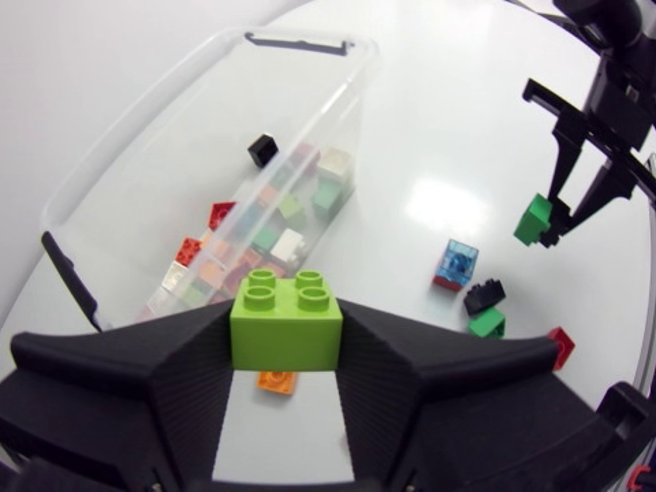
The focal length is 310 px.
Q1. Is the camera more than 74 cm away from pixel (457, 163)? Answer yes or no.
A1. no

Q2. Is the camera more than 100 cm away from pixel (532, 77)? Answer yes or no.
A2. no

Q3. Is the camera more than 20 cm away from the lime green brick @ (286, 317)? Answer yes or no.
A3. no

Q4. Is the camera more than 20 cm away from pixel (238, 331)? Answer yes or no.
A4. no

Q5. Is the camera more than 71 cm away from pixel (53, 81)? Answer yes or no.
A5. no

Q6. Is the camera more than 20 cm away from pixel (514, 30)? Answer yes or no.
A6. yes

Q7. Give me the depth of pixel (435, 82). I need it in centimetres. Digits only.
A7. 43.3

